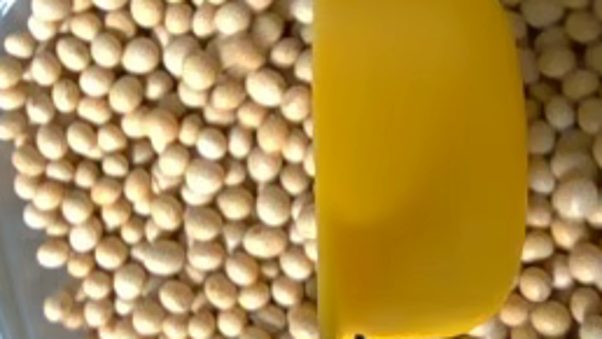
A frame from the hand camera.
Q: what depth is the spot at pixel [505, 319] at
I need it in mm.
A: ~137 millimetres
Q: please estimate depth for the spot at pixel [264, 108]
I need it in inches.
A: ~5.5 inches
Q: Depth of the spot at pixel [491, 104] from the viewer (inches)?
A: ~4.5 inches
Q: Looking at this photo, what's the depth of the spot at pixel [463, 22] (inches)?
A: ~4.5 inches
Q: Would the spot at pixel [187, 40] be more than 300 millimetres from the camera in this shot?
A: no
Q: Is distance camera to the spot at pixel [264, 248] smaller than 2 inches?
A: no
